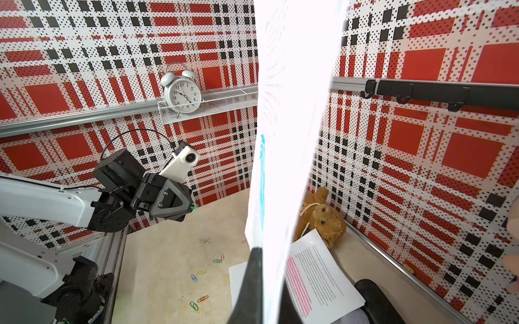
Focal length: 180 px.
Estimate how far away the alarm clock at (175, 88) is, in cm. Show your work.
True size ≈ 10.4 cm
Opposite edges: (163, 91), (196, 84)
Apparent size = √((196 − 163)² + (91 − 84)²) = 34 px
Distance from the camera = focal length × true size ÷ apparent size = 180 × 10.4 ÷ 34 = 55.1 cm
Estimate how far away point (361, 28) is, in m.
0.455
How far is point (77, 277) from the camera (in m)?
0.416
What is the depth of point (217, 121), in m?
0.779
